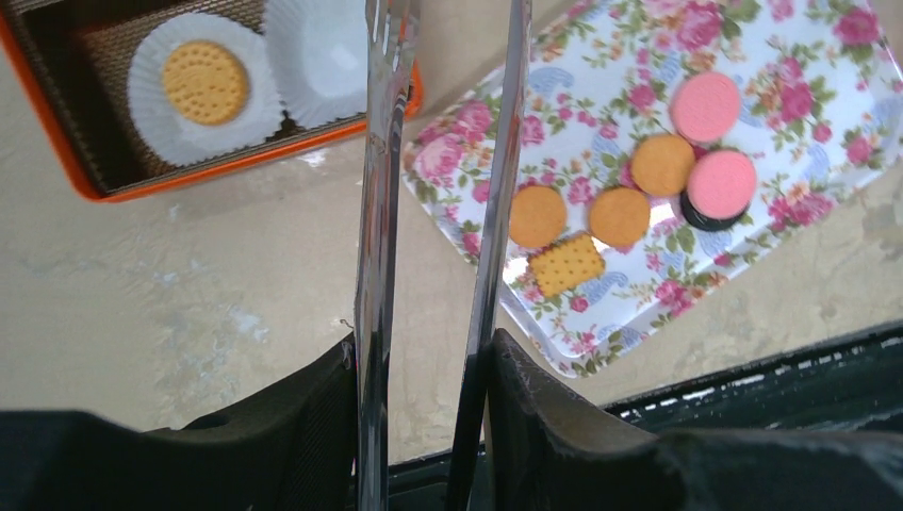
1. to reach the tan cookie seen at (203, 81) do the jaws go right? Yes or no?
no
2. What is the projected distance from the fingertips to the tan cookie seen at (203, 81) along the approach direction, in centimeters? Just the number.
18
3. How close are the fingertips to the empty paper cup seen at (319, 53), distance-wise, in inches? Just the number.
9
